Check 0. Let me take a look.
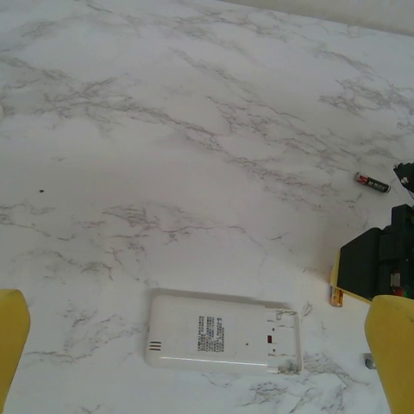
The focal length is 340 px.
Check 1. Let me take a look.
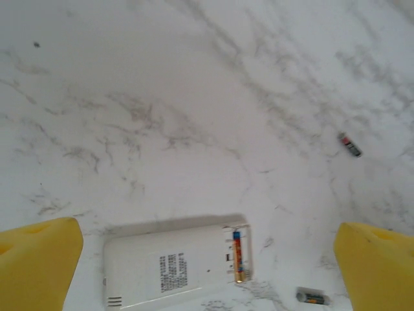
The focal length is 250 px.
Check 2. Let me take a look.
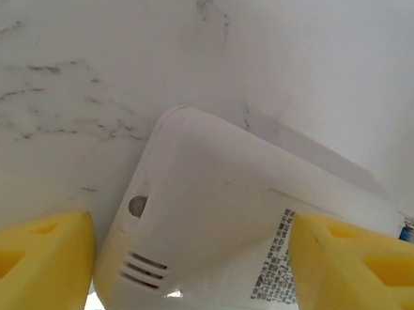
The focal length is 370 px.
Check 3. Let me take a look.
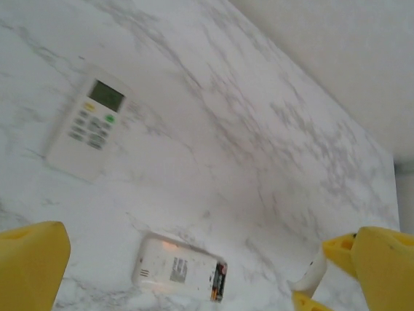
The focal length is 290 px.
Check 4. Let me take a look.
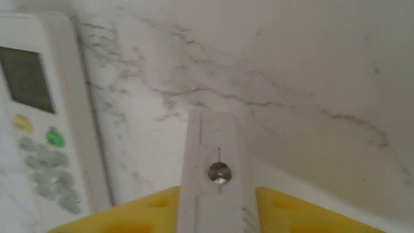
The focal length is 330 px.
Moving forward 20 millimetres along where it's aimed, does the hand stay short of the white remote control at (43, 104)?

Yes.

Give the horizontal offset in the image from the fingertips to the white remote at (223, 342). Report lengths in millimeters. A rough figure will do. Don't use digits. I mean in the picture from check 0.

Right by twenty millimetres.

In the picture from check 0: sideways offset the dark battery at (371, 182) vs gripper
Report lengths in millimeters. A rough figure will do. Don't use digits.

Right by one hundred ninety-five millimetres.

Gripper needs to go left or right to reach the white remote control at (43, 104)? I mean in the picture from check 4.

Left.

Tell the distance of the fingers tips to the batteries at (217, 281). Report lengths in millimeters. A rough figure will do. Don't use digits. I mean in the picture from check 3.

Three hundred five millimetres.

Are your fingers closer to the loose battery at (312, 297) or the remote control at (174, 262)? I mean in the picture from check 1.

The remote control.

